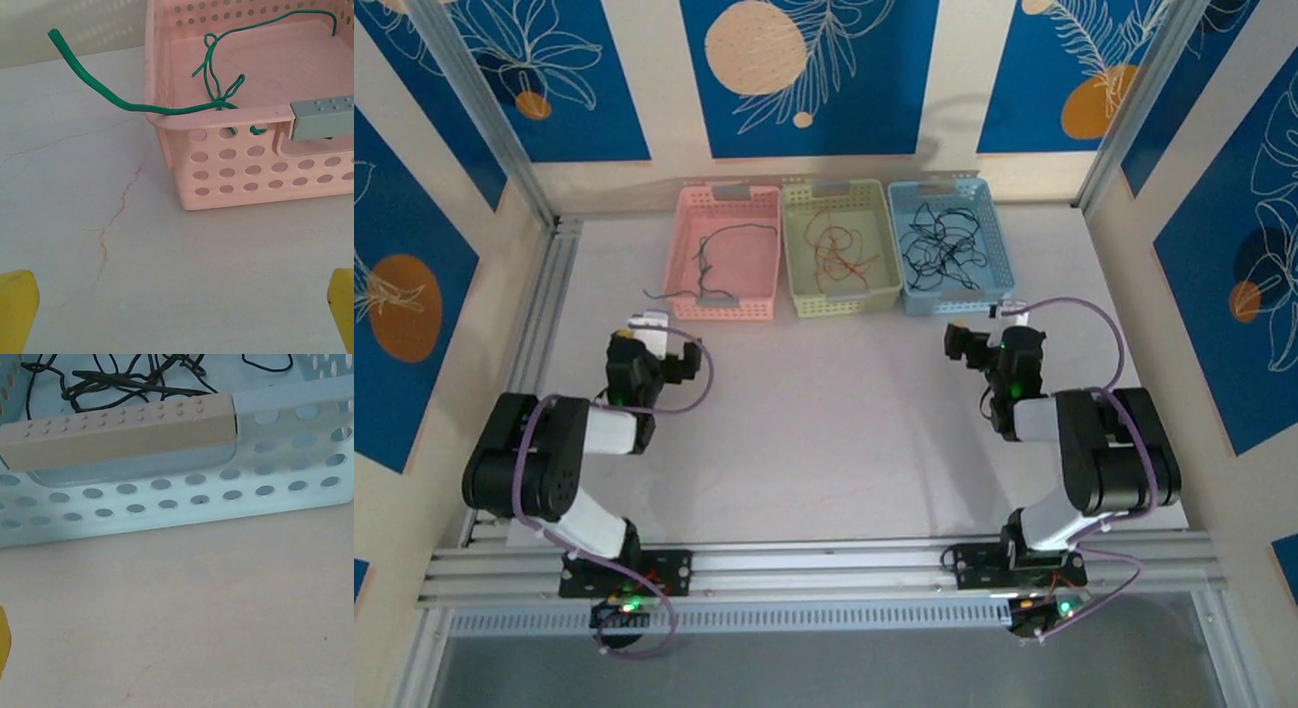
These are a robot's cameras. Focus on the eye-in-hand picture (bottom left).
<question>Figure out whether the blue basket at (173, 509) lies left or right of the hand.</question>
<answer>Left!</answer>
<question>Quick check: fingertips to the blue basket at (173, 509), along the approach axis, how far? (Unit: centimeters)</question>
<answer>Roughly 8.8 cm ahead of the tips.</answer>
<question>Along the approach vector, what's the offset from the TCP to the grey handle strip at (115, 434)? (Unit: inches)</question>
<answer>That'd be 2.2 in.</answer>
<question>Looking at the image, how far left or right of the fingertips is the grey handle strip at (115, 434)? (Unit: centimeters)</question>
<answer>Approximately 3.0 cm to the left.</answer>
